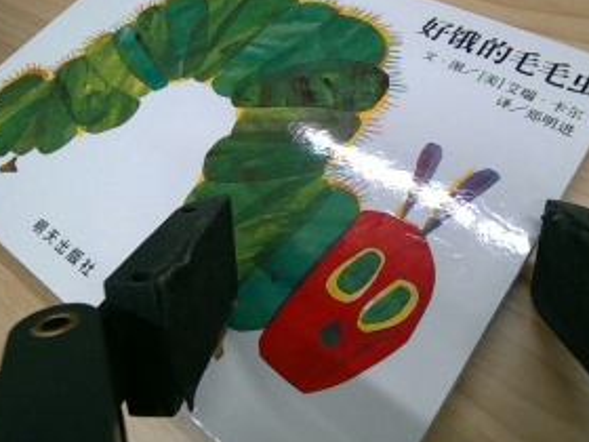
### Is the separation between the spot at pixel (80,53) and the camera under 300 mm?
Yep

### For this image, determine the depth of the spot at pixel (72,150). Use a full sentence.
The spot at pixel (72,150) lies at roughly 149 mm from the camera.

### The spot at pixel (587,266) or the spot at pixel (97,68), farther from camera? Use a full sentence.
Of the spot at pixel (587,266) and the spot at pixel (97,68), the one farther from the camera is the spot at pixel (97,68).

### More than 300 mm between the camera and the spot at pixel (171,158)?
Nope

